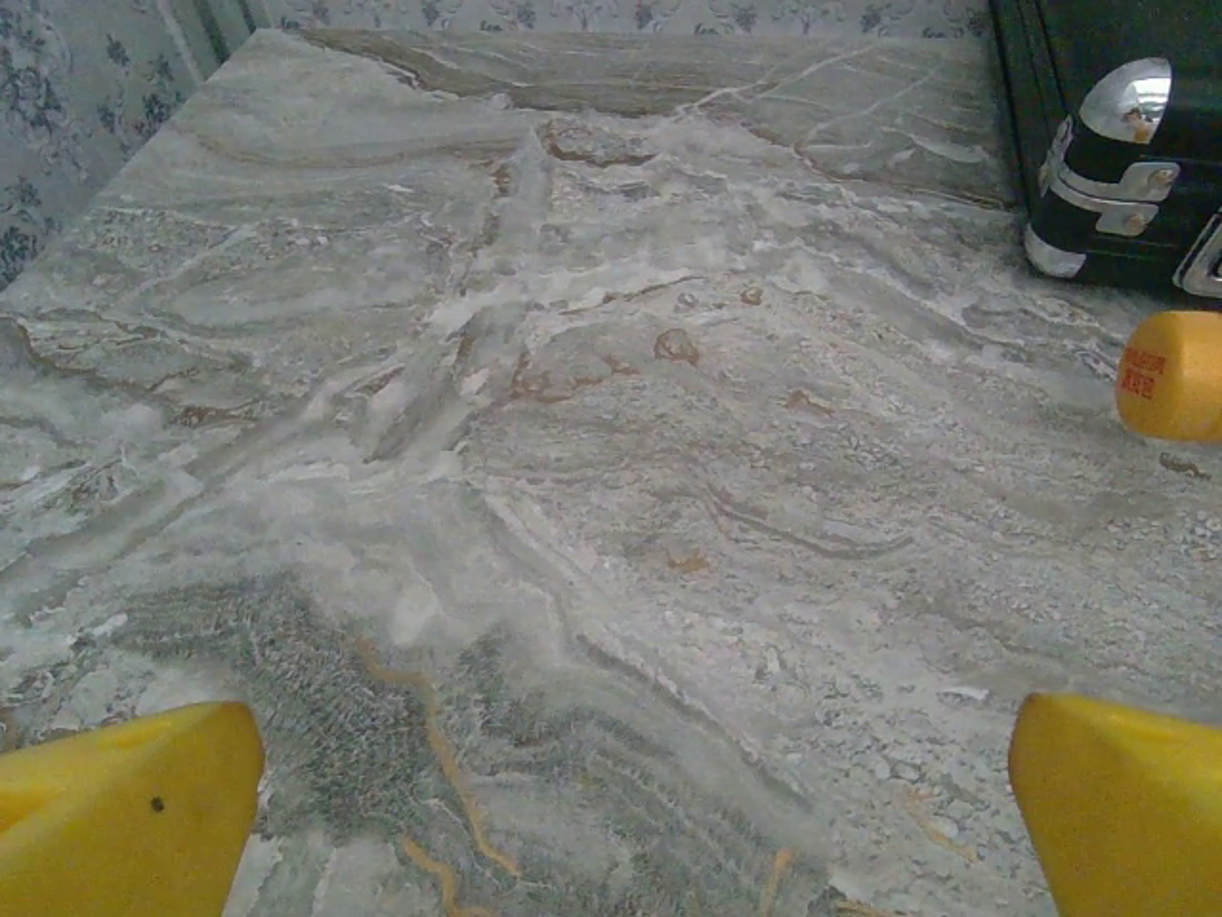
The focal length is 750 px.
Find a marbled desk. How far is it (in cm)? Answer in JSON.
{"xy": [573, 476], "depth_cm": 19.9}
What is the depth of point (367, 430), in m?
0.212
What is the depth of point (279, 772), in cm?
15.5
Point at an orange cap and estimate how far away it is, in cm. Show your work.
Position in the image: (1167, 375)
Edge pixels: (1168, 312), (1168, 440)
Apparent size = 440 - 312 = 128 px
Actual size: about 3.0 cm
Distance = focal length * actual size / apparent size = 750 * 3.0 / 128 = 17.6 cm
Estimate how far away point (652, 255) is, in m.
0.257
